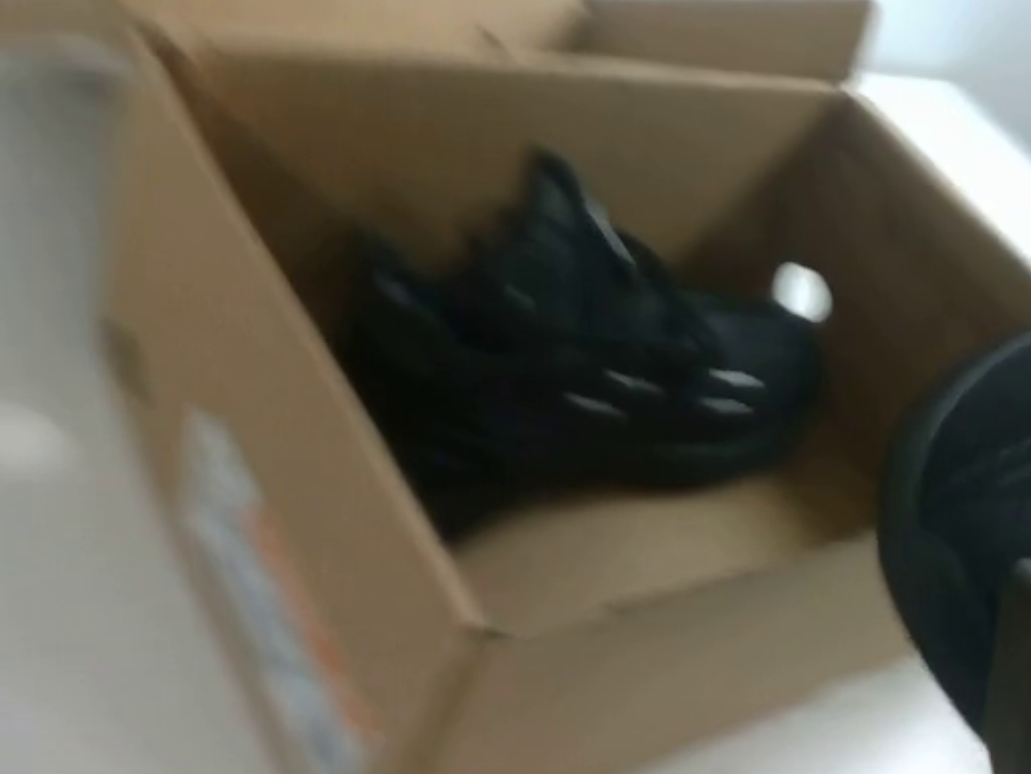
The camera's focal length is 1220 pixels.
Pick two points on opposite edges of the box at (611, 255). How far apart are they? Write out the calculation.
Real size ≈ 30.8 cm
Edge pixels: (143, 453), (894, 136)
Apparent size = √((894 − 143)² + (453 − 136)²) = 815 px
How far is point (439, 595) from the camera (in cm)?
26.0
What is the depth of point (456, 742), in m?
0.294
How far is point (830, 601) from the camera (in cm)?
36.6
